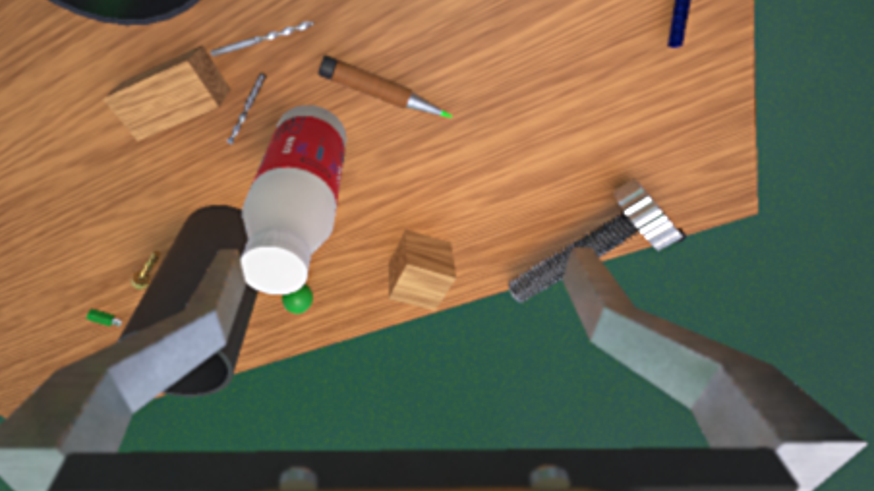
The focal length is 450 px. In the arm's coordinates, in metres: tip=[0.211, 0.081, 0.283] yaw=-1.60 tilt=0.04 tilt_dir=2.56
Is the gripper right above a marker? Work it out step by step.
Marker: at (376, 86)
Where the gripper would land: (397, 31)
Gap right in the picture ≈ -0.012 m
Gap up in the picture ≈ -0.027 m
Picture right, in the arm's axes = (cos(yaw), sin(yaw)) = (cos(-1.60), sin(-1.60)) = (-0.029, -1.000)
Picture up, in the arm's axes = (-sin(yaw), cos(yaw)) = (1.000, -0.029)
Move = gap right × picture right + gap up × picture up = -0.012 × (-0.029, -1.000) + (-0.027) × (1.000, -0.029) = (-0.027, 0.013) m
Target = tip + move = (0.211, 0.081) + (-0.027, 0.013) = (0.184, 0.094) m
Length of the move = √((-0.027)² + 0.013²) = 0.030 m
Lined up (within 0.02 m)? 0.030 ≥ 0.02, so no
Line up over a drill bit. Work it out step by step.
Drill bit: at (260, 39)
Where the gripper would land: (397, 31)
Gap right in the picture ≈ -0.078 m
Gap up in the picture ≈ -0.003 m
Picture right, in the arm's axes = (cos(yaw), sin(yaw)) = (cos(-1.60), sin(-1.60)) = (-0.029, -1.000)
Picture up, in the arm's axes = (-sin(yaw), cos(yaw)) = (1.000, -0.029)
Move = gap right × picture right + gap up × picture up = -0.078 × (-0.029, -1.000) + (-0.003) × (1.000, -0.029) = (-0.001, 0.078) m
Target = tip + move = (0.211, 0.081) + (-0.001, 0.078) = (0.210, 0.159) m
Length of the move = √((-0.001)² + 0.078²) = 0.078 m
Lined up to begin with (within 0.02 m)? 0.078 ≥ 0.02, so no
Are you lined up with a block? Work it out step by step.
Block: at (169, 93)
Where the gripper would land: (397, 31)
Gap right in the picture ≈ -0.128 m
Gap up in the picture ≈ -0.026 m
Picture right, in the arm's axes = (cos(yaw), sin(yaw)) = (cos(-1.60), sin(-1.60)) = (-0.029, -1.000)
Picture up, in the arm's axes = (-sin(yaw), cos(yaw)) = (1.000, -0.029)
Move = gap right × picture right + gap up × picture up = -0.128 × (-0.029, -1.000) + (-0.026) × (1.000, -0.029) = (-0.022, 0.129) m
Target = tip + move = (0.211, 0.081) + (-0.022, 0.129) = (0.189, 0.210) m
Length of the move = √((-0.022)² + 0.129²) = 0.131 m
Lined up (within 0.02 m)? 0.131 ≥ 0.02, so no
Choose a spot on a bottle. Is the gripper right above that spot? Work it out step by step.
Bottle: at (292, 198)
Where the gripper would land: (397, 31)
Gap right in the picture ≈ -0.050 m
Gap up in the picture ≈ -0.049 m
Picture right, in the arm's axes = (cos(yaw), sin(yaw)) = (cos(-1.60), sin(-1.60)) = (-0.029, -1.000)
Picture up, in the arm's axes = (-sin(yaw), cos(yaw)) = (1.000, -0.029)
Move = gap right × picture right + gap up × picture up = -0.050 × (-0.029, -1.000) + (-0.049) × (1.000, -0.029) = (-0.048, 0.051) m
Target = tip + move = (0.211, 0.081) + (-0.048, 0.051) = (0.163, 0.132) m
Length of the move = √((-0.048)² + 0.051²) = 0.070 m
Lined up (within 0.02 m)? 0.070 ≥ 0.02, so no
